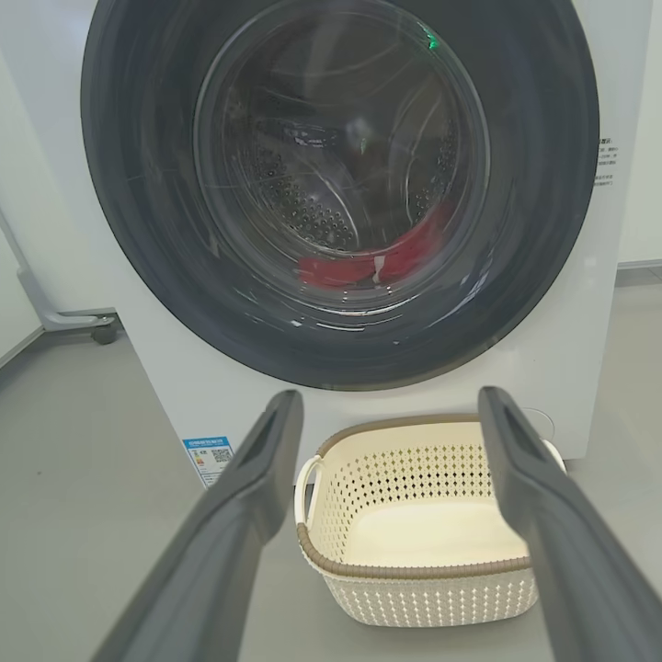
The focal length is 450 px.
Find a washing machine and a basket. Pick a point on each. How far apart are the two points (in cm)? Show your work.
Washing machine: pixel (340, 162), depth ≈ 47.9 cm
Basket: pixel (414, 550), depth ≈ 55.0 cm
Gap across the image ≈ 45.5 cm
Depth gap = 55.0 - 47.9 = 7.1 cm
Distance = √(gap across the image² + depth gap²) = √(45.5² + 7.1²) = 46.1 cm
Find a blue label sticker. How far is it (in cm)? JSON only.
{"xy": [210, 451], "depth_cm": 61.6}
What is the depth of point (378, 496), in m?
0.611
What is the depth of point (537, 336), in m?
0.520
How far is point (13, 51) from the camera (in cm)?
36.4
